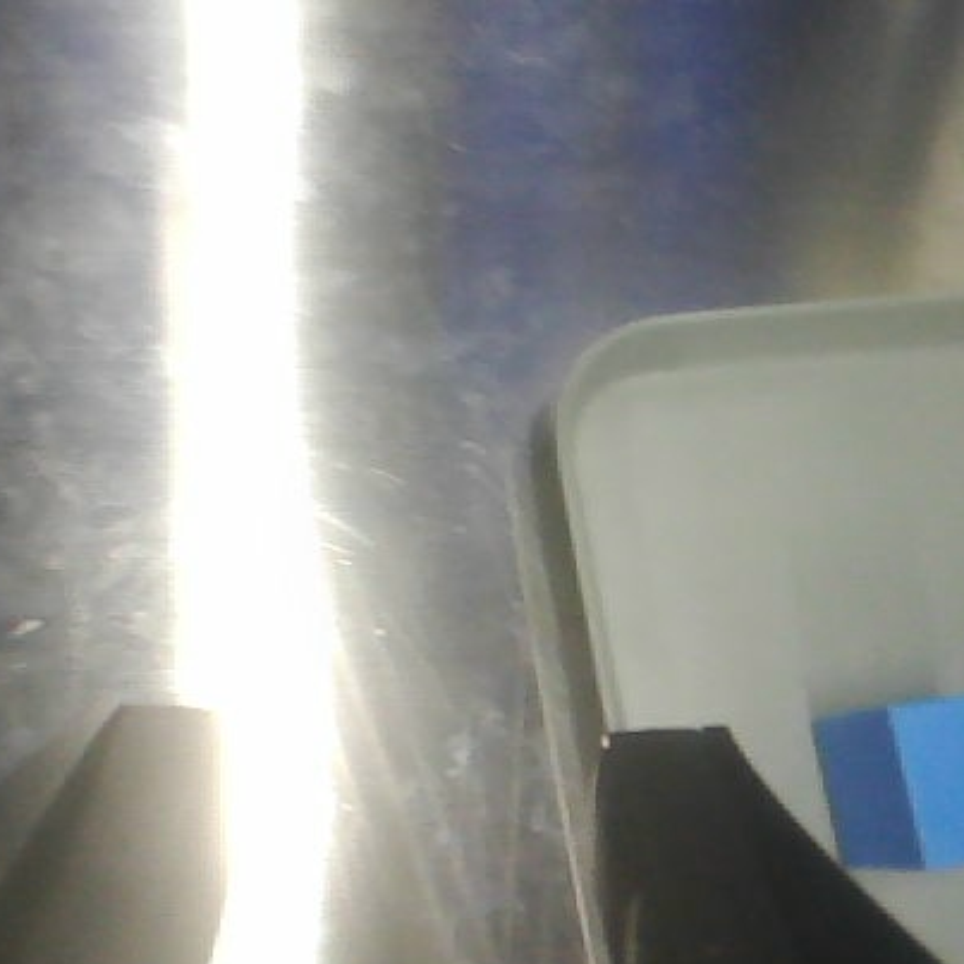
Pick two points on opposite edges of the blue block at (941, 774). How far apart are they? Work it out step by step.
Real span: about 3.4 cm
Opposite edges: (929, 698), (955, 863)
Apparent span = sqrt((955 - 929)^2 + (863 - 698)^2) = 167 px
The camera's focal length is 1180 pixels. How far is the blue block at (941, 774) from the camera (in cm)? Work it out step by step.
Distance from the camera = focal length * real span / apparent span = 1180 * 3.4 / 167 = 24.0 cm
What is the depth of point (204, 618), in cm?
27.6
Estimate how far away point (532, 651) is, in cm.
28.9
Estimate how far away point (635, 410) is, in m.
0.303
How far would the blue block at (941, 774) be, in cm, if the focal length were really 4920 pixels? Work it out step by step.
Distance from the camera = focal length * real span / apparent span = 4920 * 3.4 / 167 = 100.2 cm
